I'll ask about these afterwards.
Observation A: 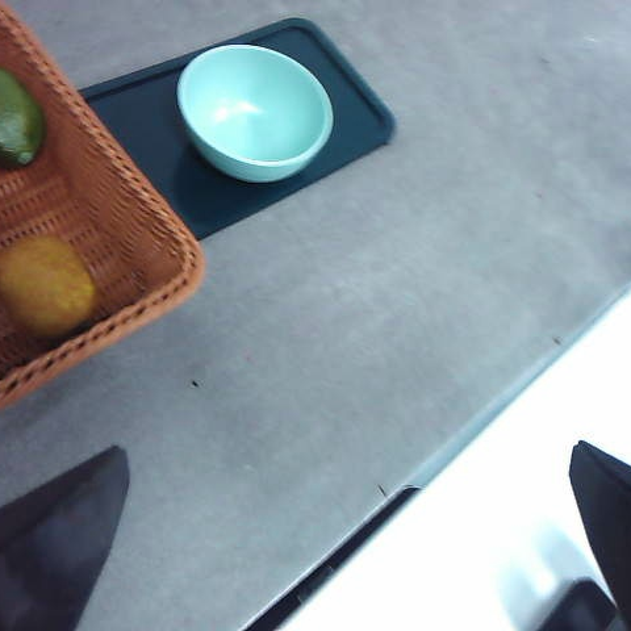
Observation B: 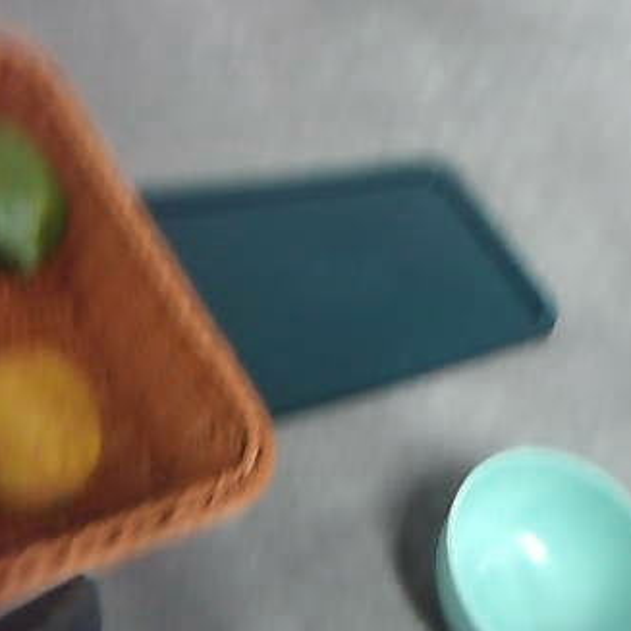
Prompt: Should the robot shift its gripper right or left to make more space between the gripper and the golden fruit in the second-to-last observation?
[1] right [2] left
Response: 1

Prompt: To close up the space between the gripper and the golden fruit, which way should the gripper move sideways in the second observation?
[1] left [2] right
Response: 1

